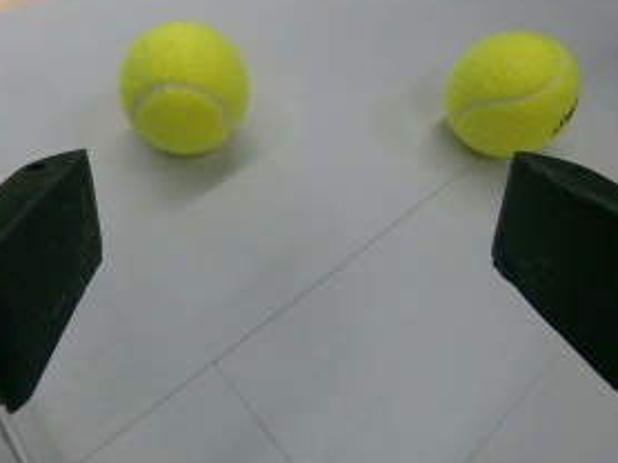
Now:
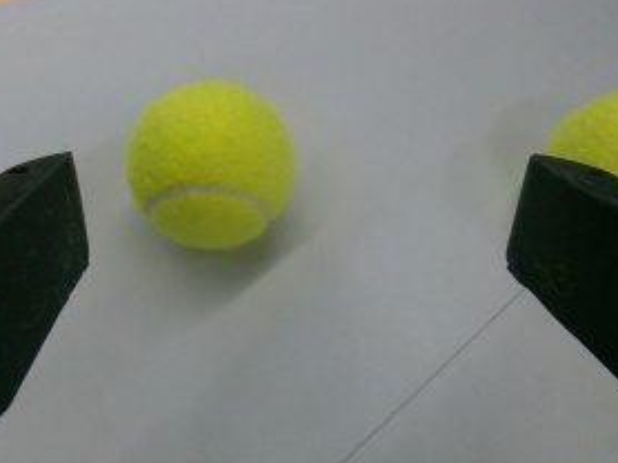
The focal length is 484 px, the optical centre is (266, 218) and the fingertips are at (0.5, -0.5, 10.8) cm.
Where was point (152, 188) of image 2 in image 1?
[138, 87]
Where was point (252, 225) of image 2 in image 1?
[216, 122]
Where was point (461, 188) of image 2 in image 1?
[386, 125]
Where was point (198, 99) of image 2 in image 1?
[175, 27]
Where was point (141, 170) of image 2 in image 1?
[129, 77]
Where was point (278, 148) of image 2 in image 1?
[236, 64]
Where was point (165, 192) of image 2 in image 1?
[148, 89]
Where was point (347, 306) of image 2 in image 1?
[296, 200]
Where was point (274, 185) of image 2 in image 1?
[232, 90]
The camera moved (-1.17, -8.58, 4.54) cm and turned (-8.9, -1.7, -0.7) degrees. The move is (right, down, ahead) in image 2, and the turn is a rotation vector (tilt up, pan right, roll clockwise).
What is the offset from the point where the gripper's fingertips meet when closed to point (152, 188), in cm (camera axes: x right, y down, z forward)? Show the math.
Match in image 1: (138, 87)
Lens distortion: small
Corrected for the turn = (138, 87) rotated by (8.9, 1.7, 0.7) degrees = (149, 2)
Shift in y = 2 − 188 = -186 px
Pixels from centre = 2 − 218 = -216 px
Depth = (focal length × move down − pixels from centre × move ahead) ÷ shift = (484 × (-8.58) − (-216) × 4.54) ÷ (-186) = (-4152.72 − (-980.64)) ÷ (-186) = -3172.08 ÷ (-186) = 17.1 cm
Right of the camera = (x − centre x) × depth ÷ focal length = (152 − 266) × 17.1 ÷ 484 = -4.0 cm
Down from the camera = (y − centre y) × depth ÷ focal length = (188 − 218) × 17.1 ÷ 484 = -1.1 cm
From the fingertips = (right, down, depth) − fingertips = (-4.0, -1.1, 17.1) − (0.5, -0.5, 10.8) = (-4.5, -0.6, 6.3) cm
Would closing now pinch that exact spot? no
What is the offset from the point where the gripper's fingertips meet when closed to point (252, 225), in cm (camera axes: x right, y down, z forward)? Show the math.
Match in image 1: (216, 122)
Lens distortion: small
Corrected for the turn = (216, 122) rotated by (8.9, 1.7, 0.7) degrees = (230, 41)
Shift in y = 41 − 225 = -184 px
Pixels from centre = 41 − 218 = -177 px
Depth = (focal length × move down − pixels from centre × move ahead) ÷ shift = (484 × (-8.58) − (-177) × 4.54) ÷ (-184) = (-4152.72 − (-803.58)) ÷ (-184) = -3349.14 ÷ (-184) = 18.2 cm
Right of the camera = (x − centre x) × depth ÷ focal length = (252 − 266) × 18.2 ÷ 484 = -0.5 cm
Down from the camera = (y − centre y) × depth ÷ focal length = (225 − 218) × 18.2 ÷ 484 = 0.3 cm
From the fingertips = (right, down, depth) − fingertips = (-0.5, 0.3, 18.2) − (0.5, -0.5, 10.8) = (-1.0, 0.8, 7.4) cm
Would closing now pinch that exact spot? no
